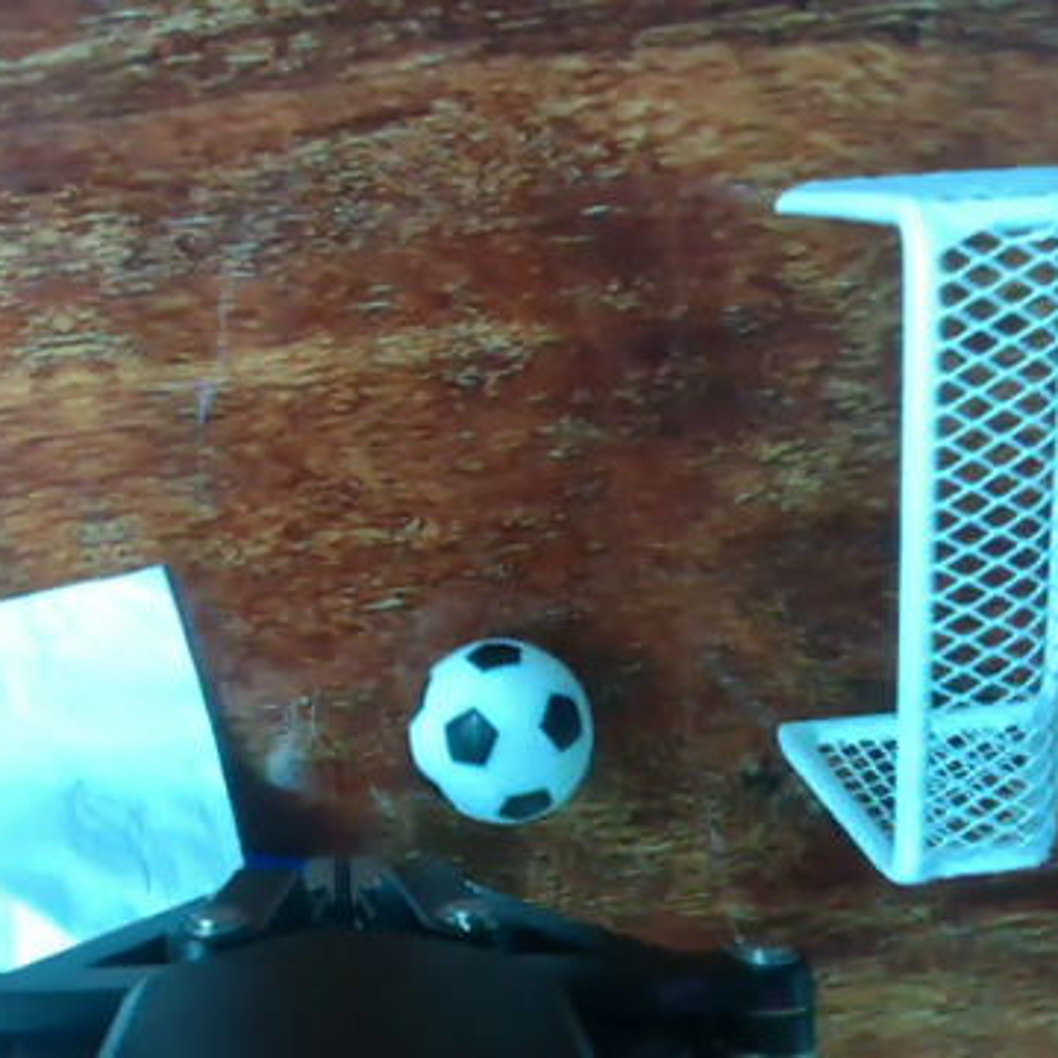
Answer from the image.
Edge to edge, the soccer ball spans 35 mm.
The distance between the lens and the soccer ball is 248 mm.
